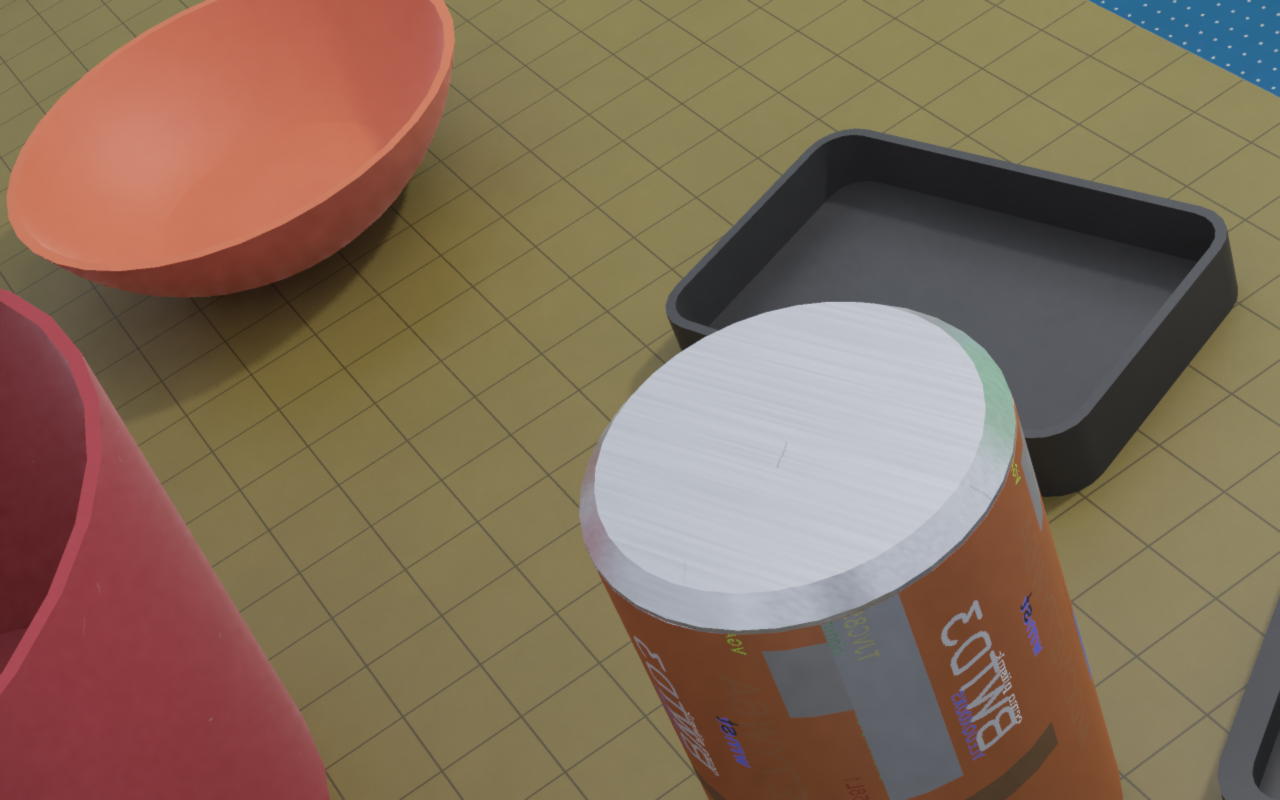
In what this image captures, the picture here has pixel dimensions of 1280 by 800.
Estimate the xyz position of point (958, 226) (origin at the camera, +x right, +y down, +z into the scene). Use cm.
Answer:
(8.0, -4.4, 55.6)

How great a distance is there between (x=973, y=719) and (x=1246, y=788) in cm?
7.4

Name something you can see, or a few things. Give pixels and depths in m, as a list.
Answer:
- bowl (234, 143): 0.692 m
- can (845, 567): 0.335 m

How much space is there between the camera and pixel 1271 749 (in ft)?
1.360

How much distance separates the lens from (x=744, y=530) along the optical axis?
1.139ft

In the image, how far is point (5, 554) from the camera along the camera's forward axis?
0.537 metres

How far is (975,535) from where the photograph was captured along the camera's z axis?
0.339 m

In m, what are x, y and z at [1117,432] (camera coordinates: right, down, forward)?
(0.105, 0.007, 0.483)

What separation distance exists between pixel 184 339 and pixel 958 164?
9.05 inches

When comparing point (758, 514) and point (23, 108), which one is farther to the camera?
point (23, 108)

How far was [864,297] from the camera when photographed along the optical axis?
0.547 metres

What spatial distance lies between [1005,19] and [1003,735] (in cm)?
30.6

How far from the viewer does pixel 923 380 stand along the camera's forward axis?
1.178 feet

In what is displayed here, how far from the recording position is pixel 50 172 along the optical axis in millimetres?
663

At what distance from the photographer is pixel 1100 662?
0.447 meters

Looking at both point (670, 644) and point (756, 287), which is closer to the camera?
point (670, 644)

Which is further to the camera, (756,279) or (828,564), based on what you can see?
(756,279)

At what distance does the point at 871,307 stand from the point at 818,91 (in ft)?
0.843
